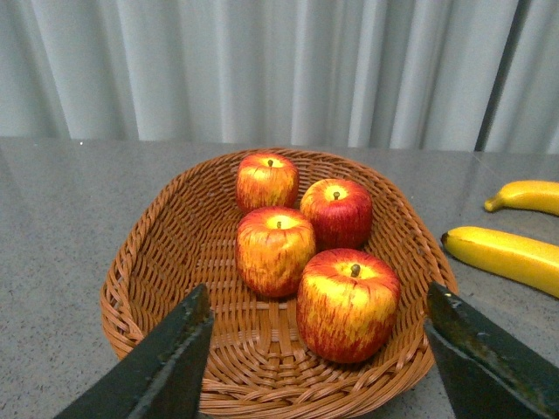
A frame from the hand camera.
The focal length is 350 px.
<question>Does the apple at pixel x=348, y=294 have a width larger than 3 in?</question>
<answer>no</answer>
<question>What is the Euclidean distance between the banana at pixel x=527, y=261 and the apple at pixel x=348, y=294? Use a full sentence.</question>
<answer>Measured point to point, the banana at pixel x=527, y=261 and the apple at pixel x=348, y=294 are 8.8 in apart.</answer>
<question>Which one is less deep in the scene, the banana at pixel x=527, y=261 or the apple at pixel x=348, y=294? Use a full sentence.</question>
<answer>Depth-wise, of the banana at pixel x=527, y=261 and the apple at pixel x=348, y=294, the nearer is the apple.</answer>
